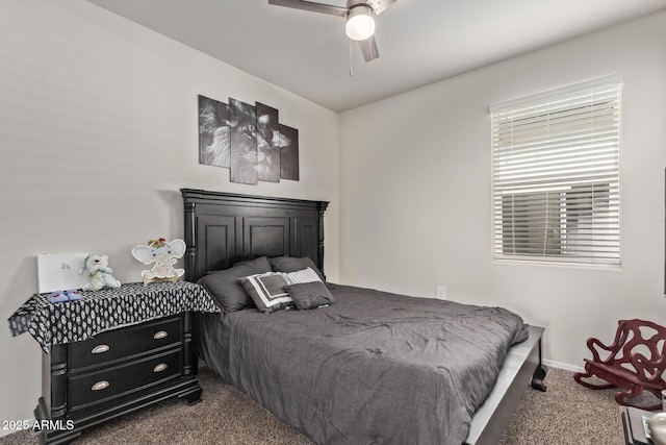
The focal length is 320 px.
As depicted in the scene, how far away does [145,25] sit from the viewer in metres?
2.54

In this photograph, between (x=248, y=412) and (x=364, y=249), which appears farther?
(x=364, y=249)

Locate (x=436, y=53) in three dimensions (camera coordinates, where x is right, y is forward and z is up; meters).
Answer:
(0.94, 2.94, 1.53)

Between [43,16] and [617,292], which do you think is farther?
[617,292]

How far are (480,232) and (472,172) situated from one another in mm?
613

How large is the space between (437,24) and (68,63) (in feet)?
8.68

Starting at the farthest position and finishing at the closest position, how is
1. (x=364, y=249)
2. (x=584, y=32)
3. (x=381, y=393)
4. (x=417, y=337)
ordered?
1. (x=364, y=249)
2. (x=584, y=32)
3. (x=417, y=337)
4. (x=381, y=393)

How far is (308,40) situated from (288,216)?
1.70 m

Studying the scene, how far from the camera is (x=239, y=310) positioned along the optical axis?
2.44 m

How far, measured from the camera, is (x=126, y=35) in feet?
8.05

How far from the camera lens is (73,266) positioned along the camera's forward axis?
210 cm

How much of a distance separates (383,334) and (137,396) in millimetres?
1570

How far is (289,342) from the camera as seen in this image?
189cm

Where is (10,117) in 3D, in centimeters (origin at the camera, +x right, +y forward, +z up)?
(-195, 196, 64)

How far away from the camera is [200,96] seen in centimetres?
289

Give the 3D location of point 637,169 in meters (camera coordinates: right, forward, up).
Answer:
(2.33, 2.48, 0.41)

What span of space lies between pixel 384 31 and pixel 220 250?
229 centimetres

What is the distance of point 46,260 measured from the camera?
2.01 m

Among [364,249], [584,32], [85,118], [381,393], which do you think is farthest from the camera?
[364,249]

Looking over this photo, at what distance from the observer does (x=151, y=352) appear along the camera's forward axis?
2094 mm

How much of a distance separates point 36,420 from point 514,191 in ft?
13.0

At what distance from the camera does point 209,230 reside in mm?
2824

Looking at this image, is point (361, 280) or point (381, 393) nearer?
point (381, 393)
